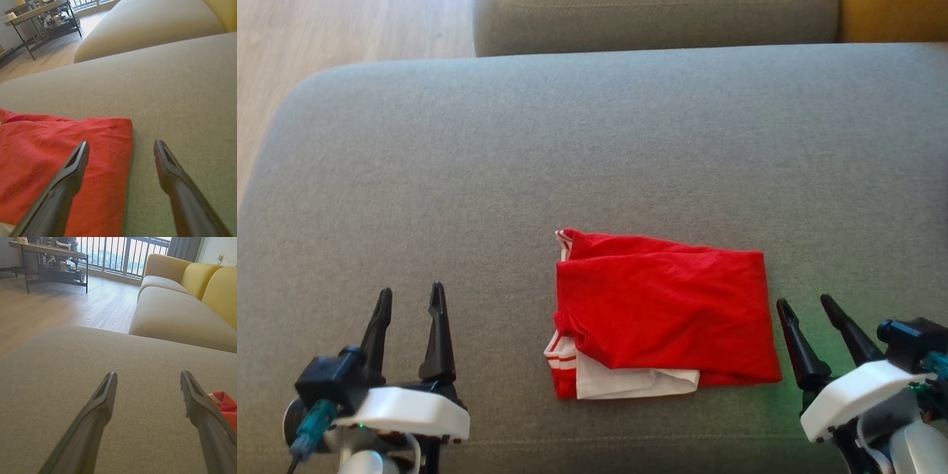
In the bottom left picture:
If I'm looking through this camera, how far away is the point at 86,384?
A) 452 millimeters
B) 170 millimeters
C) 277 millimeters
C
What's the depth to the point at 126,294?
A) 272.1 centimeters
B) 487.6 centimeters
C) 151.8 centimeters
A
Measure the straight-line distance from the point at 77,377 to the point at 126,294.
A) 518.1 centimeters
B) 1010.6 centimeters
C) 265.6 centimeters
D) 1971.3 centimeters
C
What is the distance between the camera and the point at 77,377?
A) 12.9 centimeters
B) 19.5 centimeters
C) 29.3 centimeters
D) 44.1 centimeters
C
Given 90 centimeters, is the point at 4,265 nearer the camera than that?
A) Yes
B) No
B
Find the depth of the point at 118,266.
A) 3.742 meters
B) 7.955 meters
A
